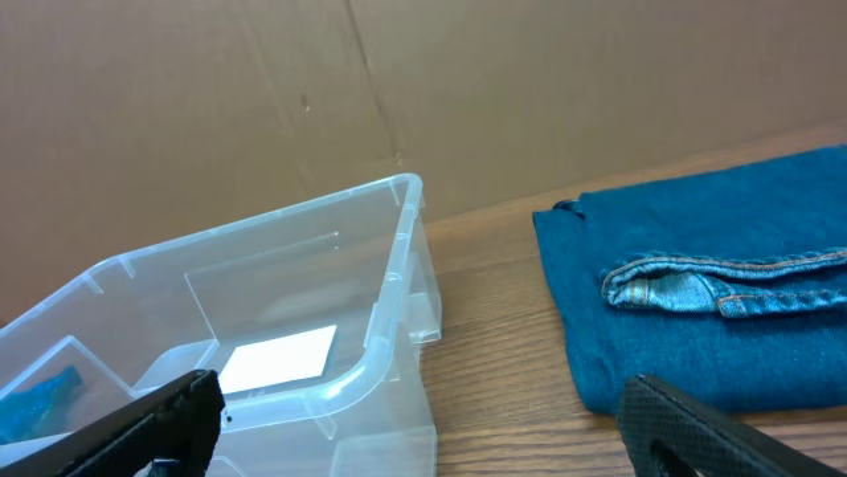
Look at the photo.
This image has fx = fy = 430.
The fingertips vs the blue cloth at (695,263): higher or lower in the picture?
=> Lower.
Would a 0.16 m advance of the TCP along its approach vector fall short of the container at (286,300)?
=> Yes.
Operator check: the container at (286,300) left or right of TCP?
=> left
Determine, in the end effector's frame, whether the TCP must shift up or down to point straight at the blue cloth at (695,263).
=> down
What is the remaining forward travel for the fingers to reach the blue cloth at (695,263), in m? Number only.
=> 0.176
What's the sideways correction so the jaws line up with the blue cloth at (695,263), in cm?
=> right: 17.9
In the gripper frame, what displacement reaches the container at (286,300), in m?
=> left: 0.151; down: 0.192; forward: 0.335
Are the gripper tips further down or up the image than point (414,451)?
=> Up.
